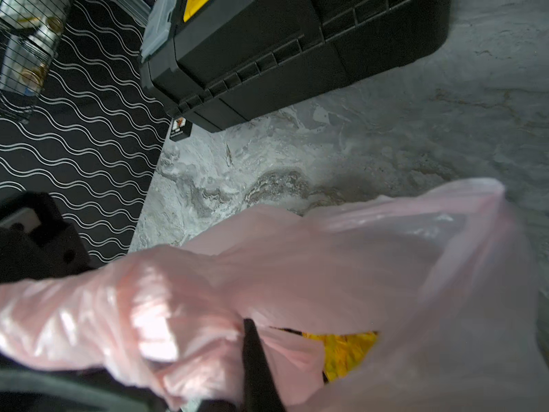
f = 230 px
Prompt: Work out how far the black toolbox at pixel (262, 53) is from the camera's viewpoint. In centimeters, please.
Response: 27.8

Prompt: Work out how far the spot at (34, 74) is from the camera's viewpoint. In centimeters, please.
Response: 33.6

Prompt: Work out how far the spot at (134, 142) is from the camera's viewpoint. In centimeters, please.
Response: 61.2

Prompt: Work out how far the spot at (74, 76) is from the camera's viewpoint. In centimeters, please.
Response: 47.9

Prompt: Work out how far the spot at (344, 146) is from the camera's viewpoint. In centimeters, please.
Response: 32.1

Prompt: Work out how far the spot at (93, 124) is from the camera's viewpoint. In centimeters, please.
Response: 52.4

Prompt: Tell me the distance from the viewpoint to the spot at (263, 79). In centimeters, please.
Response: 31.6

